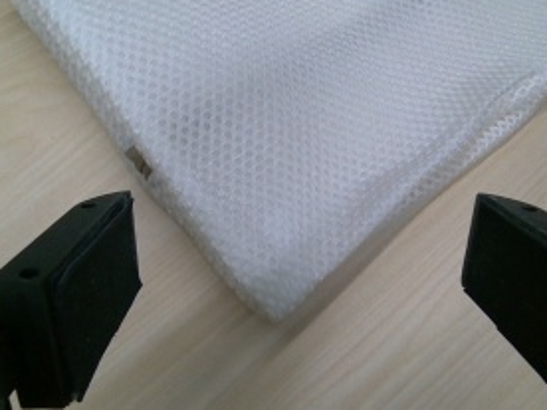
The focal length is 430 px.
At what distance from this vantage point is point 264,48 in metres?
0.193

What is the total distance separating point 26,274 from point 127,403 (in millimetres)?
104

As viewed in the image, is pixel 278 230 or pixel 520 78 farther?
pixel 520 78

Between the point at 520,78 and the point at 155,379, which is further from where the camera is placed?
the point at 520,78

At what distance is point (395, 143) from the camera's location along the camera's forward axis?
0.627ft

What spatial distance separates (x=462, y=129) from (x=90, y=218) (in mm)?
172

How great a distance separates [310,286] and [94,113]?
0.378ft

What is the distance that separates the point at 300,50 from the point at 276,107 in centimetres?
3.3

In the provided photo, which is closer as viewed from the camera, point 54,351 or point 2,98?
point 54,351

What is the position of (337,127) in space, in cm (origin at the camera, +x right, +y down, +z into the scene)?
(2.8, -3.3, 18.7)

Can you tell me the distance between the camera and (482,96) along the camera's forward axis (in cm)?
20.5

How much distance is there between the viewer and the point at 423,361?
6.60 inches

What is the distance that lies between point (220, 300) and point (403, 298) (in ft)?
0.241

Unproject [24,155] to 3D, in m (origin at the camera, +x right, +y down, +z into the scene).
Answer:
(-0.101, -0.020, 0.174)

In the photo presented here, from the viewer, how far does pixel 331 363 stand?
164 mm

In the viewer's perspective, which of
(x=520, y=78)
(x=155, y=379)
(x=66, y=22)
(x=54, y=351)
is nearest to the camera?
(x=54, y=351)

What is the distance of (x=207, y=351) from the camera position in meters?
0.160

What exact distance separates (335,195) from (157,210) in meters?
0.073

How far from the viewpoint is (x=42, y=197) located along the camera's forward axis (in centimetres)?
17.0

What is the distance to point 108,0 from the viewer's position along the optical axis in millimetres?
185

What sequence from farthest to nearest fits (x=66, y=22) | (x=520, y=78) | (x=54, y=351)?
(x=520, y=78) > (x=66, y=22) > (x=54, y=351)

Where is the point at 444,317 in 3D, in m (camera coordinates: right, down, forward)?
(0.070, 0.046, 0.174)

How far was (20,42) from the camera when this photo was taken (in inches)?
7.41
